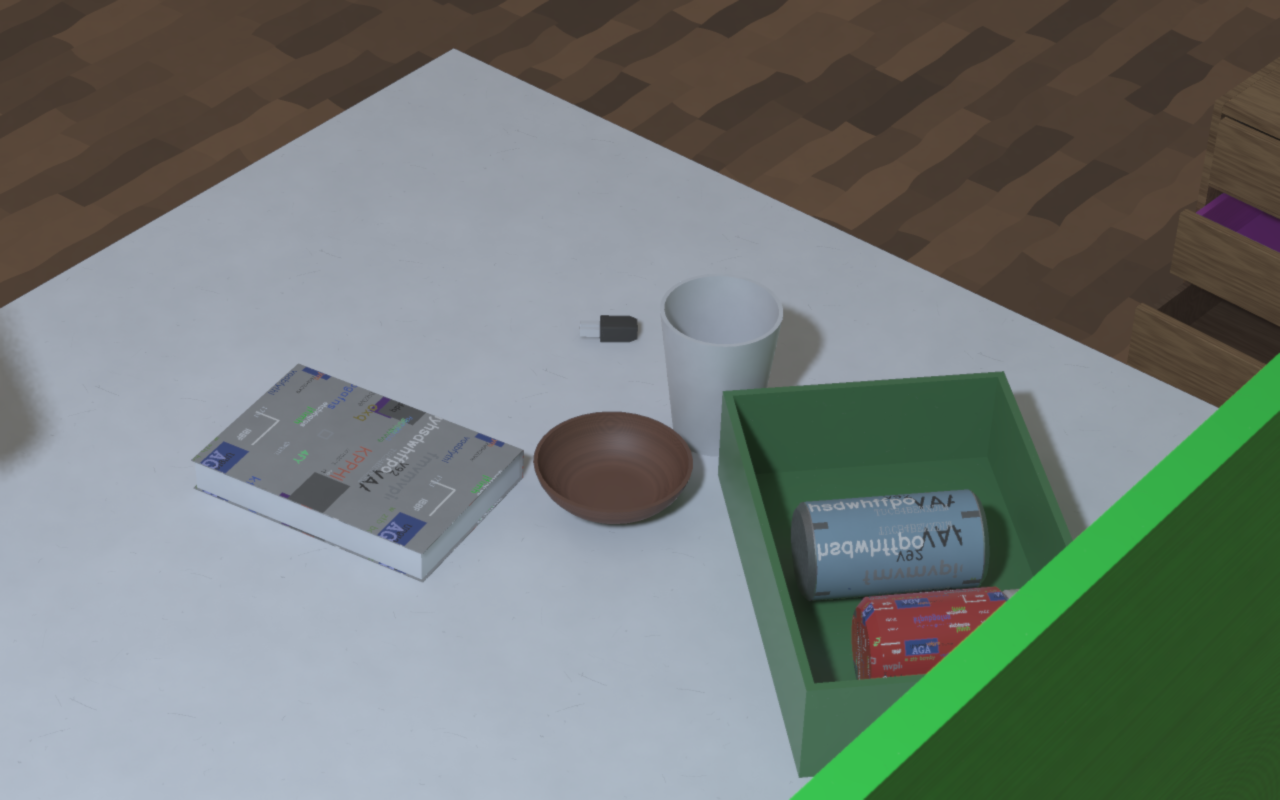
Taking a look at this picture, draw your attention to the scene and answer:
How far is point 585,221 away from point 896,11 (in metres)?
2.111

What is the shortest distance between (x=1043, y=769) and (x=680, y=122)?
2929 millimetres

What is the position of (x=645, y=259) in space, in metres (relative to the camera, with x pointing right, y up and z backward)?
(0.004, 0.109, -2.242)

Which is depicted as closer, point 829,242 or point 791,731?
point 791,731

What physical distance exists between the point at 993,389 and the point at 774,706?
0.308 m

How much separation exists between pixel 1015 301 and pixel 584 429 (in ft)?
5.831

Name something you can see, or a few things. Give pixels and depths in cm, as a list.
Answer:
- book [359,471]: 198.9 cm
- bowl [613,466]: 203.5 cm

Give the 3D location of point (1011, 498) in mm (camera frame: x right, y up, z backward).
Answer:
(257, -68, -1999)

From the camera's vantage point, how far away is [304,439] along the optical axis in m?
2.014

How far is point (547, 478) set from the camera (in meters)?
2.003

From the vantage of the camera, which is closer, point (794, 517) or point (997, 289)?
point (794, 517)

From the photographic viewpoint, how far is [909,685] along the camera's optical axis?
5.802 feet

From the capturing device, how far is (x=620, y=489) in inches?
79.34

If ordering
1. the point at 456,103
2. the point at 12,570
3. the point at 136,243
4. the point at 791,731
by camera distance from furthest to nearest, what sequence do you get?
the point at 456,103 → the point at 136,243 → the point at 12,570 → the point at 791,731

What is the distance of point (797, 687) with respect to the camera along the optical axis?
1787mm

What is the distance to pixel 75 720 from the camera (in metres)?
1.827

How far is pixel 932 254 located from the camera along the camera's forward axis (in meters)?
3.806

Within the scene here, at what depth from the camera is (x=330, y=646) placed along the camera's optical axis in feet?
6.192
